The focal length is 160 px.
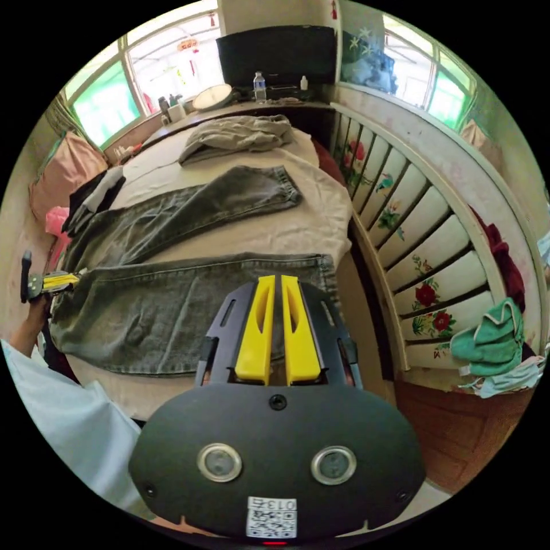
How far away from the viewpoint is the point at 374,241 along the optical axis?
90.8cm

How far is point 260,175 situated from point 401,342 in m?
1.060

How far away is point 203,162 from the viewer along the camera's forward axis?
49.0 cm

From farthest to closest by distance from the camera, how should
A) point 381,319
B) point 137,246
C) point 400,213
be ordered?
point 381,319
point 400,213
point 137,246

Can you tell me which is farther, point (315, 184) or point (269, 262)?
point (315, 184)

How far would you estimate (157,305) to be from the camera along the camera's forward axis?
0.911 feet

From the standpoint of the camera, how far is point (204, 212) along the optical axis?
1.123 feet

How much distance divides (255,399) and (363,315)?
1.380 meters

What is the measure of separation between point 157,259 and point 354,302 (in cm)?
132.6

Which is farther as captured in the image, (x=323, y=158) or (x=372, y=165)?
(x=372, y=165)

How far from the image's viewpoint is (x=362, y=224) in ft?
3.283

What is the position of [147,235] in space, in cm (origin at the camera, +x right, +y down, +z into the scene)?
(-36.2, -12.7, 35.8)

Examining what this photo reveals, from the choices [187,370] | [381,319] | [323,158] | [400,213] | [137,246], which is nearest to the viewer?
[187,370]

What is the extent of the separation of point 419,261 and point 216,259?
0.834 meters

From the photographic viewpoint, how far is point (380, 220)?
0.798 metres

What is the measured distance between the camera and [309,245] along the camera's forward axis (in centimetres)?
32.7

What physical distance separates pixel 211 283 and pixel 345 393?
29.3cm

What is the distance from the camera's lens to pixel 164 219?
14.61 inches

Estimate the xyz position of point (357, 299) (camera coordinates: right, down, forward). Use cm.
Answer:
(68.8, 16.0, 123.7)

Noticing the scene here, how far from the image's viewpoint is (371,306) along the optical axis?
3.838 ft

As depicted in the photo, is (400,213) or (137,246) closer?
(137,246)

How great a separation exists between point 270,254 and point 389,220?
0.810m

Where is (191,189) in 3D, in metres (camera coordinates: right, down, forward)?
(-0.259, -0.278, 0.410)
